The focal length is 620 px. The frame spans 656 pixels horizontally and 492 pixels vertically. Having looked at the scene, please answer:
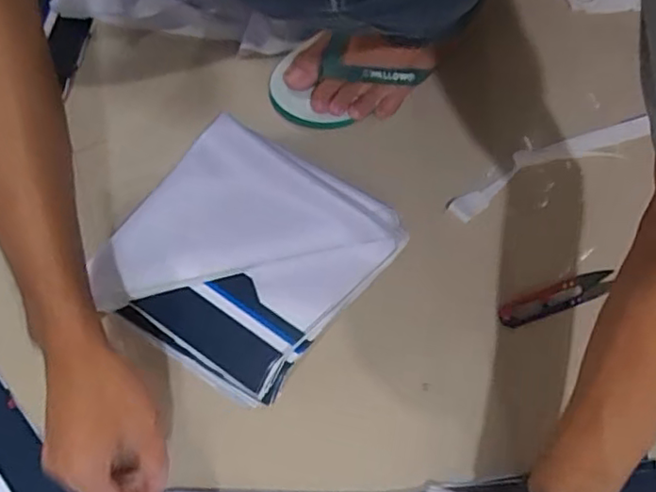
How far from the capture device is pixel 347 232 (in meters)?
0.586

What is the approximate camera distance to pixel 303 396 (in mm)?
567

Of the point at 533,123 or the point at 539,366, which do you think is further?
the point at 533,123

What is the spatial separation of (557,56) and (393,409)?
0.451m

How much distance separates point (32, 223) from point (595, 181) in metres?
0.504

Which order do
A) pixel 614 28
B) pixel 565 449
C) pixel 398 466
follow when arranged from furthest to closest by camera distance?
pixel 614 28 → pixel 398 466 → pixel 565 449

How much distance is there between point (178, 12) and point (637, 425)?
613 millimetres

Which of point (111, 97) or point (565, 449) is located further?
point (111, 97)

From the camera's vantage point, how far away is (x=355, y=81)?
62.9cm

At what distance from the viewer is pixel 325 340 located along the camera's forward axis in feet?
1.908

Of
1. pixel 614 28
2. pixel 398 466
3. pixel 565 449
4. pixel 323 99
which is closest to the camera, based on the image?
pixel 565 449

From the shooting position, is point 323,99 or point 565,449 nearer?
point 565,449

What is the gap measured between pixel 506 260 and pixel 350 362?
0.592 feet

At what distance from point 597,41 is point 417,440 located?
0.492 meters

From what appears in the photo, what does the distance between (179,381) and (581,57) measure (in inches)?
22.14

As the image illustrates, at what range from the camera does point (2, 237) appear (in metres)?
0.409

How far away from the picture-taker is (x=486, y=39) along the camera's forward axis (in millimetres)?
664

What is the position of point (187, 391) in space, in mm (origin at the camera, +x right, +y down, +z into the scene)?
(-127, 132, 558)

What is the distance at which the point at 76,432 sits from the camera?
404mm

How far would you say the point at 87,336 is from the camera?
1.372 ft

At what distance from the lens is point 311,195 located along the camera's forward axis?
0.596m

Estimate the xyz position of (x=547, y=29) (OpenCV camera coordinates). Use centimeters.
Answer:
(25.4, -25.1, 71.5)

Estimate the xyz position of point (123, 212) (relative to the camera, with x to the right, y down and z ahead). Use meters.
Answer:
(-0.211, -0.034, 0.634)
